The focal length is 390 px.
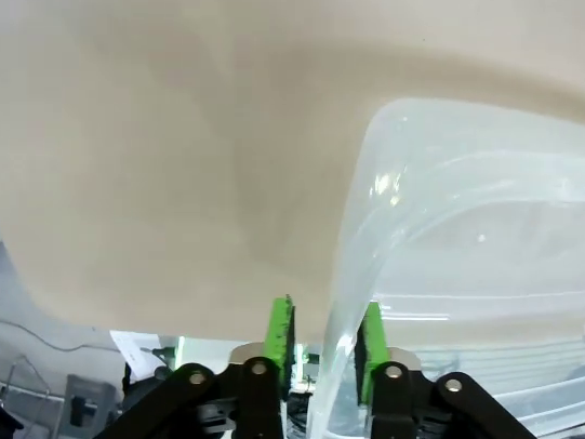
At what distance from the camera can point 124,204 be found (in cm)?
21.2

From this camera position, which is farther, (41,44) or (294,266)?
(294,266)

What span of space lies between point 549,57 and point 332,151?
124 millimetres

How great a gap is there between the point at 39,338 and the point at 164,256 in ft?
7.016

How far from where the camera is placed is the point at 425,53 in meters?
0.160

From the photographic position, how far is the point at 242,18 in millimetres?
151

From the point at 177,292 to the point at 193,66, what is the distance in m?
0.155

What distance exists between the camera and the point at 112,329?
28.8 cm

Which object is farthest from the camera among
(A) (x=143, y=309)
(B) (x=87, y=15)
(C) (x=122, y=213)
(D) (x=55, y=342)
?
(D) (x=55, y=342)

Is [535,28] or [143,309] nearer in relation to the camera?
[535,28]

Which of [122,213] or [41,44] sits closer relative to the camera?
[41,44]

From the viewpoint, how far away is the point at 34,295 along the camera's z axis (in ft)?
0.876

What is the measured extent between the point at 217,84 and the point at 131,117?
4.8cm

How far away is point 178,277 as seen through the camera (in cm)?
24.8

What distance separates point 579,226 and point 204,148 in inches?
9.64

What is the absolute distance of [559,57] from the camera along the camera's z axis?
0.154 m

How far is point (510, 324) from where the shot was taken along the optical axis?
10.93 inches

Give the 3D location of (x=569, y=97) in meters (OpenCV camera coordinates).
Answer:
(0.148, -0.067, 0.167)

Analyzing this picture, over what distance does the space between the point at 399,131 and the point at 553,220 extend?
129 mm

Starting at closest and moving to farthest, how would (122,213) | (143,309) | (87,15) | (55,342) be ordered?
1. (87,15)
2. (122,213)
3. (143,309)
4. (55,342)

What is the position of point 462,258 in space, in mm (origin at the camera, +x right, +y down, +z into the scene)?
(110, 25, 237)

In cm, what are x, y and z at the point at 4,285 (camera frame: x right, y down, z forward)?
(-141.0, 31.2, 153.5)

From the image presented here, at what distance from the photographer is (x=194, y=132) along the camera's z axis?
7.30 inches
